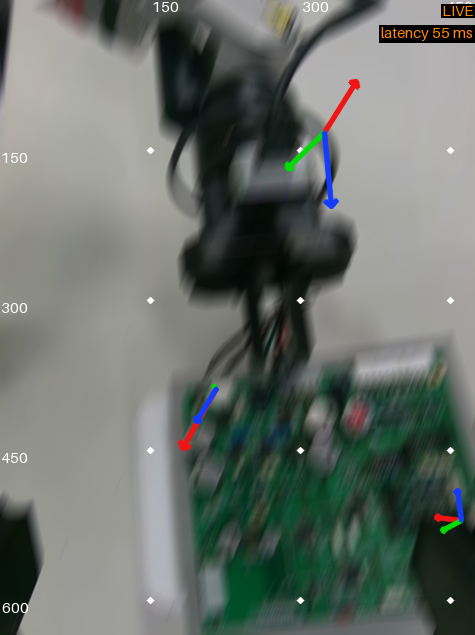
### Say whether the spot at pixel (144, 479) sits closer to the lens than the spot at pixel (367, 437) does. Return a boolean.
false

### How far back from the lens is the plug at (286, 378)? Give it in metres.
~0.275 m

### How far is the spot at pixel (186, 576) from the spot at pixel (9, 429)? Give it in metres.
~0.288 m

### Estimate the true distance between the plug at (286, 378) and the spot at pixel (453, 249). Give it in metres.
~0.293 m

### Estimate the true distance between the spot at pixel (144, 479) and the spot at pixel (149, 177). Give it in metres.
~0.359 m

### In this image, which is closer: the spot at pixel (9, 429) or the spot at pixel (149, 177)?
the spot at pixel (9, 429)

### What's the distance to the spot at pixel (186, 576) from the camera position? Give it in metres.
~0.251 m

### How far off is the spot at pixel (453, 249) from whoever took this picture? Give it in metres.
~0.459 m

